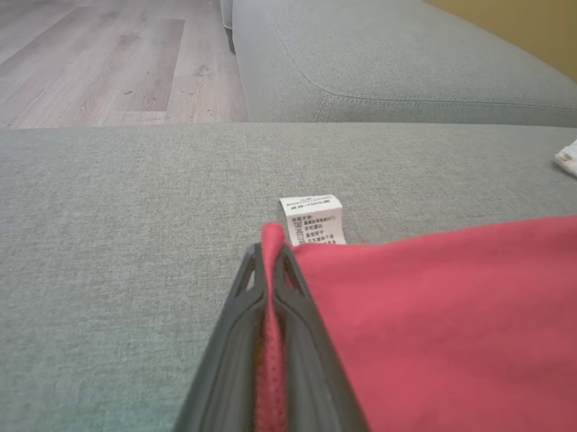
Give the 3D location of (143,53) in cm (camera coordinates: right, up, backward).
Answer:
(-64.8, 72.8, -128.6)

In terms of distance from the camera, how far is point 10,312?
9.8 centimetres

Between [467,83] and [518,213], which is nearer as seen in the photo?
[518,213]

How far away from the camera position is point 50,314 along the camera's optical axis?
0.099 meters

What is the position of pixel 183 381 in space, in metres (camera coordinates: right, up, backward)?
(-0.034, -0.053, -0.089)

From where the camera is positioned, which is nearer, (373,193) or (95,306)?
(95,306)

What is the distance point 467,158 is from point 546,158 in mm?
70

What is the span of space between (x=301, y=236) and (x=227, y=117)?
0.906m

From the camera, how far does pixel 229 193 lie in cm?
15.8

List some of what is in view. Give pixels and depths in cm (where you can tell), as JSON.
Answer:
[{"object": "care label", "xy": [312, 218], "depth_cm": 13.9}, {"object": "red hem", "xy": [271, 233]}]

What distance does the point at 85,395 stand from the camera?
8.3cm

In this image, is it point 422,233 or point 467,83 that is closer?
point 422,233

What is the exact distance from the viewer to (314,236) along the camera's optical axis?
0.458ft

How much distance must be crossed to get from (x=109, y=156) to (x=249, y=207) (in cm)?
10.0

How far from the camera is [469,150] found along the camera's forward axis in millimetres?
227

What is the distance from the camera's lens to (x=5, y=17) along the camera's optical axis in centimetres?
153.1

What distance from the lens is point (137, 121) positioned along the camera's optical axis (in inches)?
34.55

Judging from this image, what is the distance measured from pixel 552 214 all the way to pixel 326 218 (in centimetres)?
13.6
